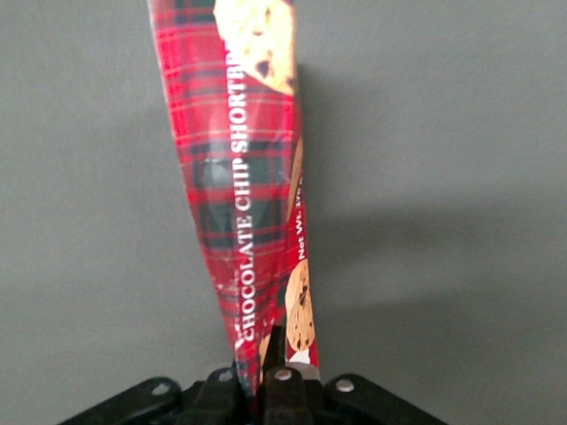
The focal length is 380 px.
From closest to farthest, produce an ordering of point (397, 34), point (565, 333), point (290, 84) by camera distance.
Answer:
1. point (290, 84)
2. point (397, 34)
3. point (565, 333)

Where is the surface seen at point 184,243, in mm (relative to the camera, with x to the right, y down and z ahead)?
(-56, 17, 214)

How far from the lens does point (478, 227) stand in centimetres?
20.6

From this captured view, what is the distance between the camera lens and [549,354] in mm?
216

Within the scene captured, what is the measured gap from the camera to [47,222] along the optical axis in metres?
0.215

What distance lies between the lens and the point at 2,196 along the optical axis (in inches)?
8.41

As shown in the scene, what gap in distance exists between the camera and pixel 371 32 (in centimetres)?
19.3

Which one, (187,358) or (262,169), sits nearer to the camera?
(262,169)

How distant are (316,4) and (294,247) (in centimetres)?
12.9

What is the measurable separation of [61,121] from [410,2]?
7.62 inches

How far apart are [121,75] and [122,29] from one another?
23 millimetres

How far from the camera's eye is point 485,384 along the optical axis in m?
0.220

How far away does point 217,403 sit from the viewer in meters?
0.100

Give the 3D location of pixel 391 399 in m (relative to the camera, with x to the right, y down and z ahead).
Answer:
(0.029, 0.051, 0.100)

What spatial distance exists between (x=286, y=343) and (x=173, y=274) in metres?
0.102

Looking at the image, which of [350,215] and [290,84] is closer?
[290,84]

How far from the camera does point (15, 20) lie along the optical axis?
199 mm
